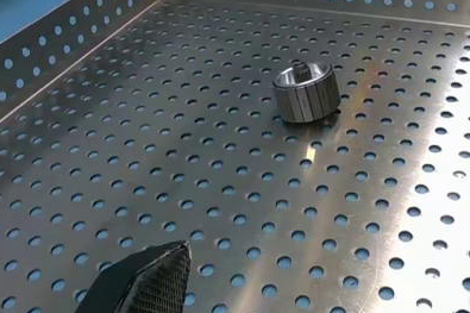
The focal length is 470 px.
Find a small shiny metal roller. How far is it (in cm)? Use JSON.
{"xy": [305, 87], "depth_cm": 24.9}
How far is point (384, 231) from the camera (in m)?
0.203
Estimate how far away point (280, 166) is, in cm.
23.8
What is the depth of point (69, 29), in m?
0.325
